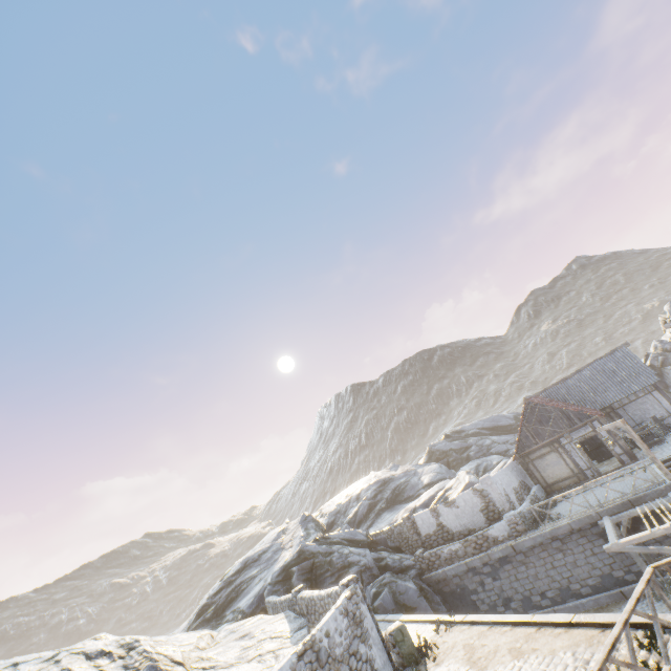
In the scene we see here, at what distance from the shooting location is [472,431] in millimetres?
42875

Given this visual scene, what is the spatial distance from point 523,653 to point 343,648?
5.12 metres

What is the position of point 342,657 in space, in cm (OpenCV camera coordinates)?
(20, 956, 995)

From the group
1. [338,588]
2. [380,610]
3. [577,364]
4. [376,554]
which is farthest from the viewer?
[577,364]

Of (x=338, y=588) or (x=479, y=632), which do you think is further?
(x=338, y=588)

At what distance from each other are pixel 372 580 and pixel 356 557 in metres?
1.52

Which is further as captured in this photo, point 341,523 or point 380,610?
point 341,523

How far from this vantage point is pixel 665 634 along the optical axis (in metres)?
7.56

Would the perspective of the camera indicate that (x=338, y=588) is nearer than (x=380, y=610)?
Yes

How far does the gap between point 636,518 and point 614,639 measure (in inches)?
502

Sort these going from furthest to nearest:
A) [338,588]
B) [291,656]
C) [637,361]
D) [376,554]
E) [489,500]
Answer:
[637,361]
[376,554]
[489,500]
[338,588]
[291,656]

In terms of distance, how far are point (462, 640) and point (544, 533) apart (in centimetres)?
841

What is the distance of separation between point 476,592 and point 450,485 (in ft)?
28.9

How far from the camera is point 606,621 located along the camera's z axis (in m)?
8.70

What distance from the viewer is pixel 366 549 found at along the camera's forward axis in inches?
858

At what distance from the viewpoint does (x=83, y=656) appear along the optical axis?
43.4ft

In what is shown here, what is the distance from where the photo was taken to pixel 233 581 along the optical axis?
27.0m

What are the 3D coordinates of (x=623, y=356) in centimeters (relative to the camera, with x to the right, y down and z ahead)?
(2210, 165, 2577)

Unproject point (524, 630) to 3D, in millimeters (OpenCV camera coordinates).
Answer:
(5826, 9086, 10328)

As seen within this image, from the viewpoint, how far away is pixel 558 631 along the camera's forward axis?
9492 millimetres

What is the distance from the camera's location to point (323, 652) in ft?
31.2

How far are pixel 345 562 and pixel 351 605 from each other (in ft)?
33.0

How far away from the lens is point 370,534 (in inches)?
986
